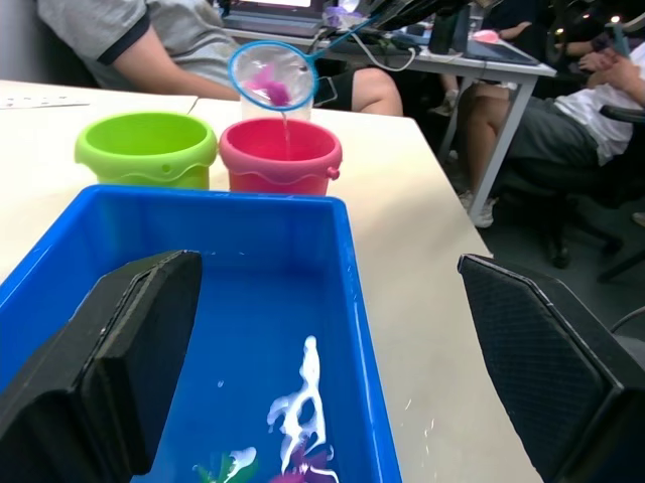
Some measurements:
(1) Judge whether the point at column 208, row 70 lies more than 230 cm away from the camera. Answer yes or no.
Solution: no
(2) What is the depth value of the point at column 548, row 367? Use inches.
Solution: 2.6 in
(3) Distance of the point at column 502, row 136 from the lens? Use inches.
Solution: 45.5 in
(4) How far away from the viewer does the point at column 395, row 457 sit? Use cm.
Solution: 15.7 cm
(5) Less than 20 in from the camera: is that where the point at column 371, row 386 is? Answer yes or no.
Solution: yes
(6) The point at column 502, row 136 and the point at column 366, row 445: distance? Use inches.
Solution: 46.7 in
